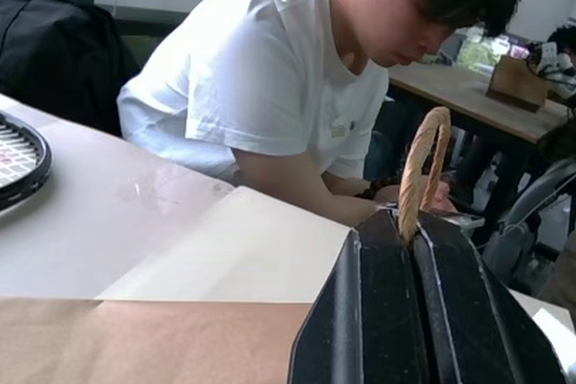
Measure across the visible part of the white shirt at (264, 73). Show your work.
Real span ≈ 40.9 cm
Endpoints: (131, 80), (383, 68)
Span in pixels = √((383 − 131)² + (80 − 68)²) = 252 px
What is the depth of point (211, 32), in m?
0.75
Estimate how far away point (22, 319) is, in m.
0.34
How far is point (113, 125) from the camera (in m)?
0.89
